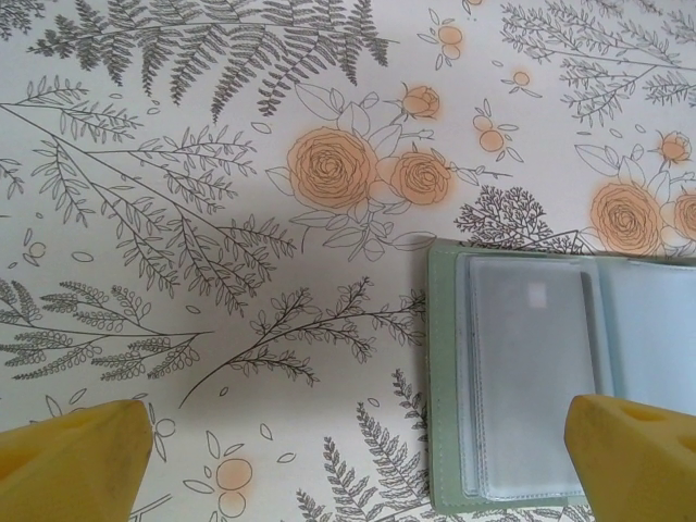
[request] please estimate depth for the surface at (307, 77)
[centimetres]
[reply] 20
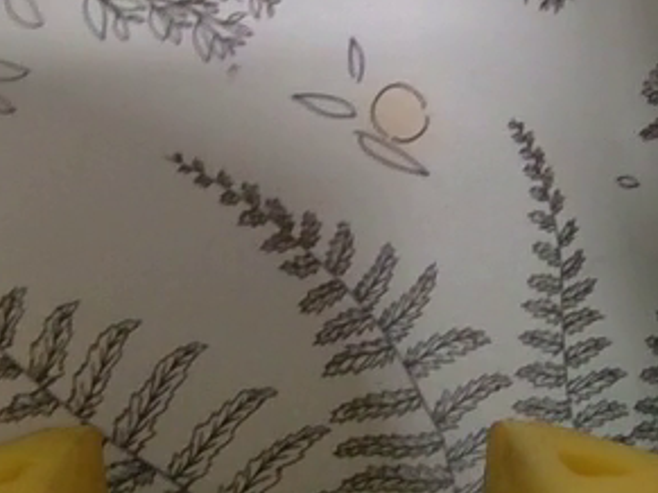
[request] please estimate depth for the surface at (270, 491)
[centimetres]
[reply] 10
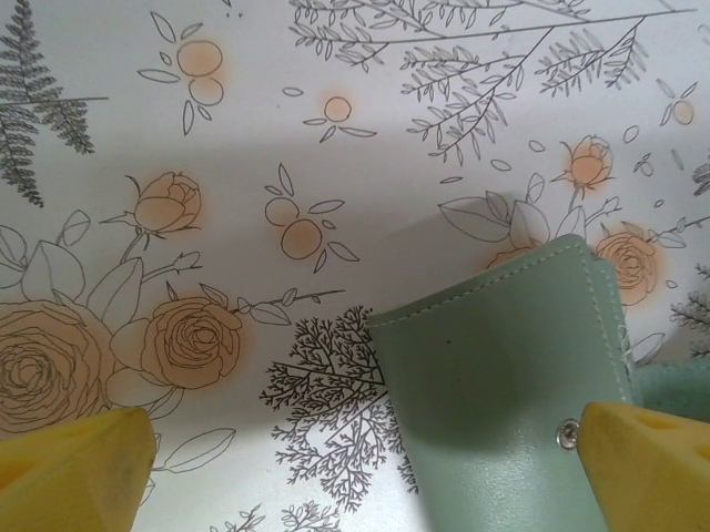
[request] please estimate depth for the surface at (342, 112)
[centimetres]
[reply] 13
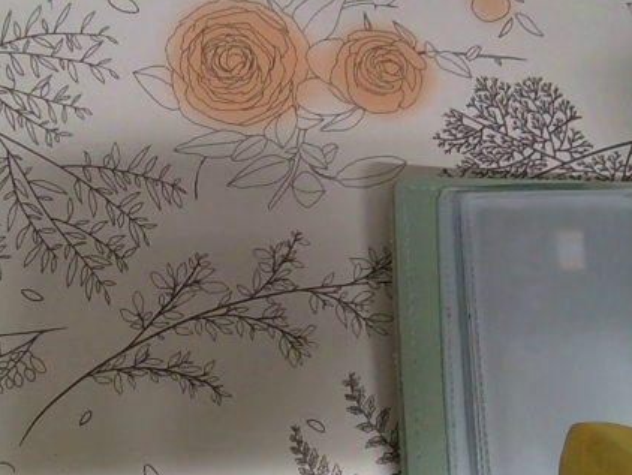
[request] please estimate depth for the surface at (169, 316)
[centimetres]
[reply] 15
